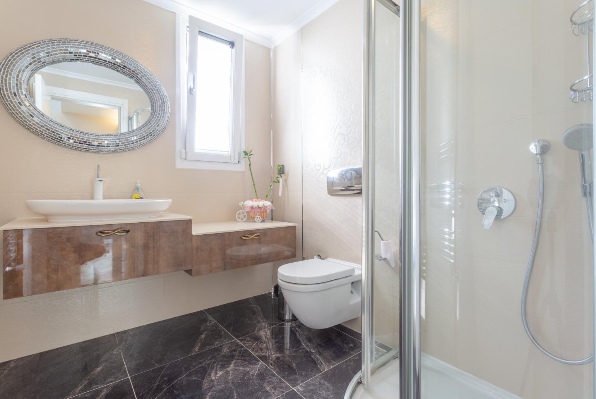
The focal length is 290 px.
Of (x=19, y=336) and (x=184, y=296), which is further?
(x=184, y=296)

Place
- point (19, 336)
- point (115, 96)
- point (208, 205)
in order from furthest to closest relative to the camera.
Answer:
point (208, 205) → point (115, 96) → point (19, 336)

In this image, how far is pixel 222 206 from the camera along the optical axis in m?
2.52

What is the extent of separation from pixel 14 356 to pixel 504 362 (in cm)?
242

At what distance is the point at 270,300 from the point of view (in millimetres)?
2570

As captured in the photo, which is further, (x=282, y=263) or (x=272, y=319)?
(x=282, y=263)

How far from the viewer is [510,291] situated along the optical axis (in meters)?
0.89

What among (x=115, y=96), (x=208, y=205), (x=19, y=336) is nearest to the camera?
(x=19, y=336)

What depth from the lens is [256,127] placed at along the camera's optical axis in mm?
2732

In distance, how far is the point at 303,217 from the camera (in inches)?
98.2

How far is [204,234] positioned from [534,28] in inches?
71.9

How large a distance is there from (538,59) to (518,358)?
2.84ft

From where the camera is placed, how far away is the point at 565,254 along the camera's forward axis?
0.76 metres

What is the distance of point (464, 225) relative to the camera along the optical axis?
0.93m

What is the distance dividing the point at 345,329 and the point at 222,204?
4.55ft

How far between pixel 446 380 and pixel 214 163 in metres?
2.14

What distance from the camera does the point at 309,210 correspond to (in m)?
2.42

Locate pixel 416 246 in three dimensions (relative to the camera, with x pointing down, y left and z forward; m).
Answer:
(0.14, -0.36, 0.91)

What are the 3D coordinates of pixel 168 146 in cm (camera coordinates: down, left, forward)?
(-40, 99, 225)

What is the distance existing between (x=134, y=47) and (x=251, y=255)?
5.60ft

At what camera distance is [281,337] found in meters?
1.90

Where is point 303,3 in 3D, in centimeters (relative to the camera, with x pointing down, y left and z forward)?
(-153, -4, 230)

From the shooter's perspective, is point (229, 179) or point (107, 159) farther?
point (229, 179)
